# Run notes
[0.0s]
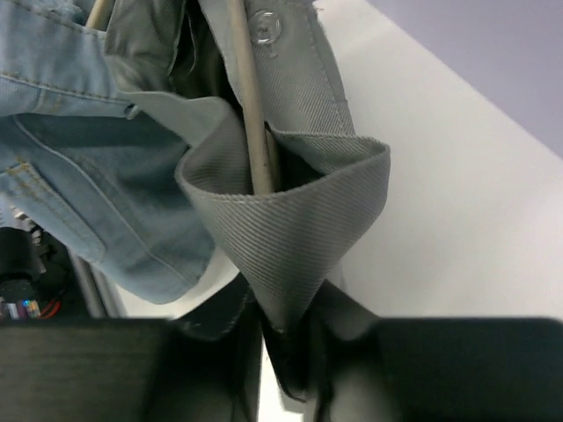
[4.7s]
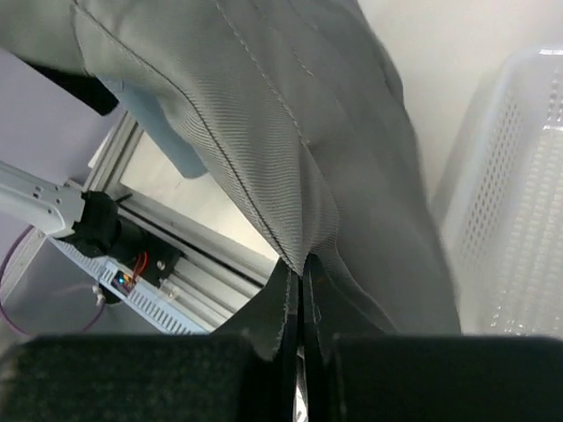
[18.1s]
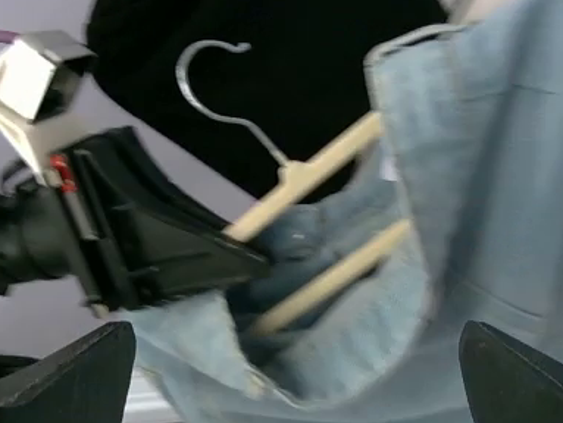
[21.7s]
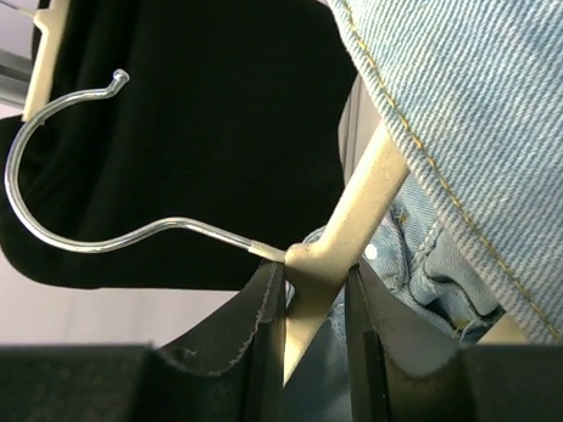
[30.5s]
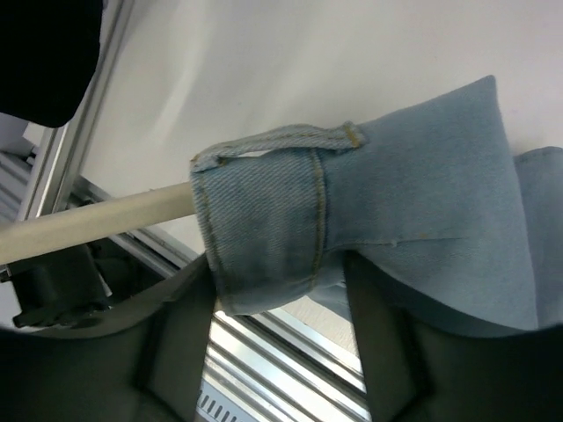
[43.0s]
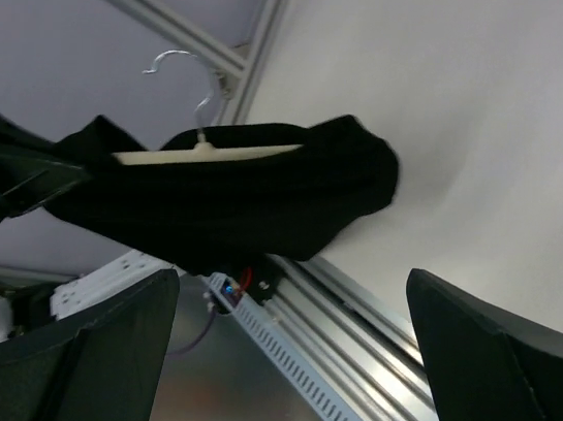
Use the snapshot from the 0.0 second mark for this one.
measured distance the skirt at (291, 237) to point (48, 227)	22.3 centimetres
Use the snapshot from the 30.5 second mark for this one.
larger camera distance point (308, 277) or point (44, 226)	point (308, 277)
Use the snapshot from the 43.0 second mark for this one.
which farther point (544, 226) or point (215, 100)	point (215, 100)
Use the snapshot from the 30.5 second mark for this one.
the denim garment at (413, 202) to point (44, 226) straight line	12.7 centimetres
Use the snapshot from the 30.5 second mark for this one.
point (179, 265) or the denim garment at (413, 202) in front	the denim garment at (413, 202)
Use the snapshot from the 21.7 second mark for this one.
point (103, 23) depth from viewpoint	34.1 centimetres
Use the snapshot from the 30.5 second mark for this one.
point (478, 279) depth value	14.7 centimetres
